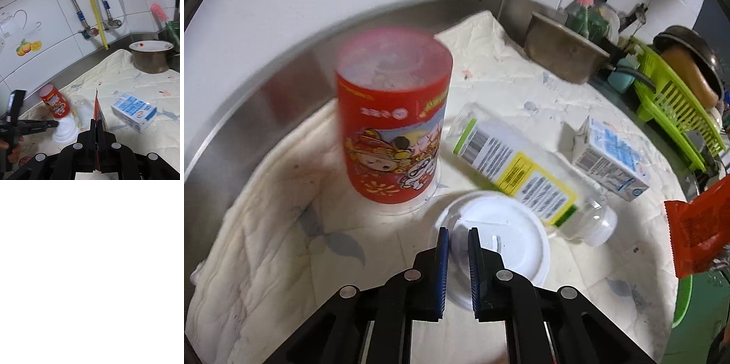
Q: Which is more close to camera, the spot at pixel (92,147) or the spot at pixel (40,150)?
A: spot at pixel (92,147)
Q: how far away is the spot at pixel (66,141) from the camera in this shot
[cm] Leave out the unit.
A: 31.1
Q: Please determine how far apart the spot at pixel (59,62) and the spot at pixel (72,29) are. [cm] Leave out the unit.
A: 14.4
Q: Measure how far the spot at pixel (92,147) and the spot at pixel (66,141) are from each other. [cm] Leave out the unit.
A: 26.3
